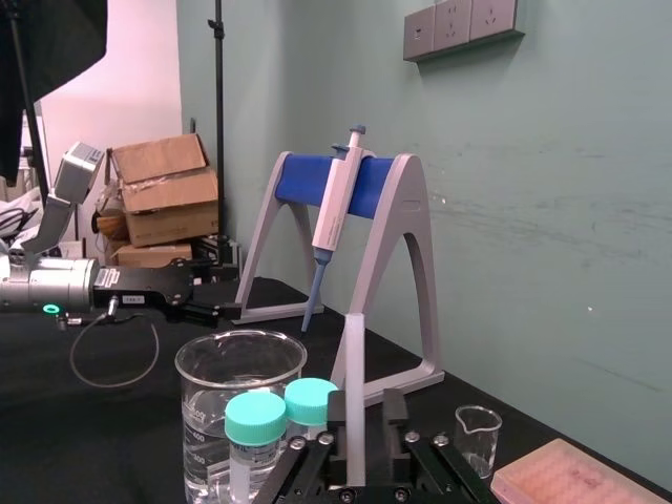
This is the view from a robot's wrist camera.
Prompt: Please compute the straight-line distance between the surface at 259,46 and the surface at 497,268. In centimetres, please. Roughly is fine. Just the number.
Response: 122

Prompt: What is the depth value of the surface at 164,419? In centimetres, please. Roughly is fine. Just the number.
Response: 41

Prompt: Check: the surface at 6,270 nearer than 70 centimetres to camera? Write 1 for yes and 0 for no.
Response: 1

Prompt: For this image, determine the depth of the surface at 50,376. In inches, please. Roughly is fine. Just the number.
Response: 19

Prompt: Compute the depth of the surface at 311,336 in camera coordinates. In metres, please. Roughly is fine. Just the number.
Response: 0.63

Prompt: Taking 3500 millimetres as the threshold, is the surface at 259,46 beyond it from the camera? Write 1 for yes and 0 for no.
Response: 0

